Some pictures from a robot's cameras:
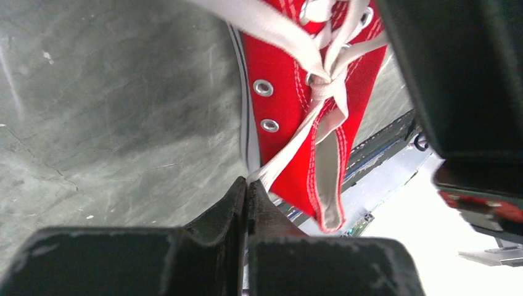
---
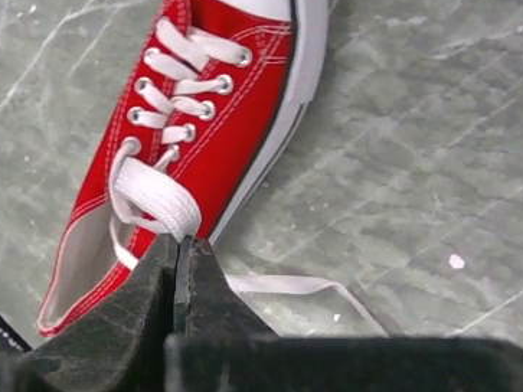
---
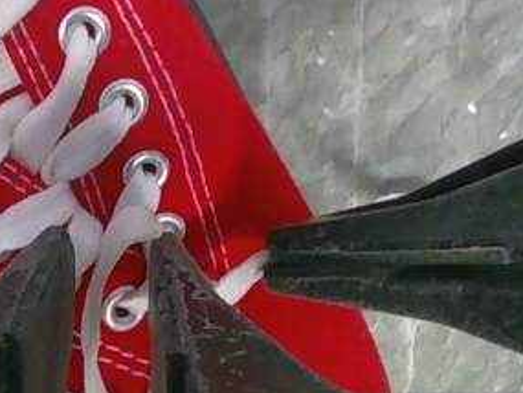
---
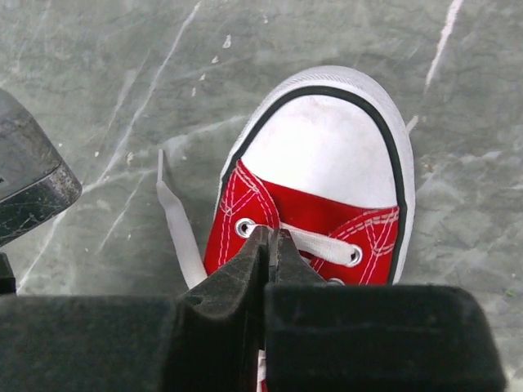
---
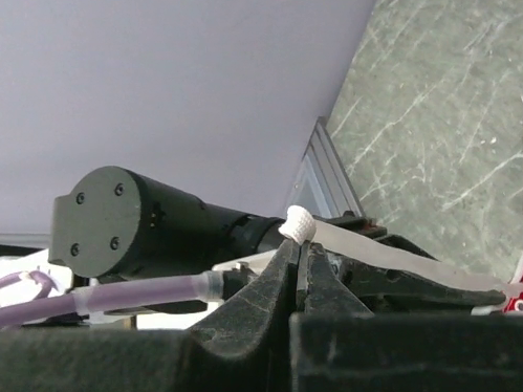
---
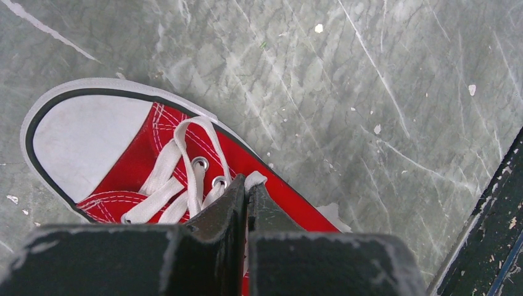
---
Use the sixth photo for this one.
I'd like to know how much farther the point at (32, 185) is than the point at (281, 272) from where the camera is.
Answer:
Subtracting the depth of the point at (281, 272) from that of the point at (32, 185) gives 136 mm.
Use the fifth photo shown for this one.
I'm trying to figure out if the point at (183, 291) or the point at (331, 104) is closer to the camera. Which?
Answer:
Weighing the point at (183, 291) against the point at (331, 104) for camera distance, the nearer is the point at (183, 291).
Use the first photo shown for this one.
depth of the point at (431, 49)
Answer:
The point at (431, 49) lies at roughly 67 mm from the camera.
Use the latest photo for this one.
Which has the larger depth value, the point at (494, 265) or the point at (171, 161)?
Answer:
Looking at the point at (494, 265) and the point at (171, 161), the one further back is the point at (494, 265).
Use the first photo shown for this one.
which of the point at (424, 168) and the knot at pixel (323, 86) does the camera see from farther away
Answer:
Out of the point at (424, 168) and the knot at pixel (323, 86), the one further from the camera is the point at (424, 168).
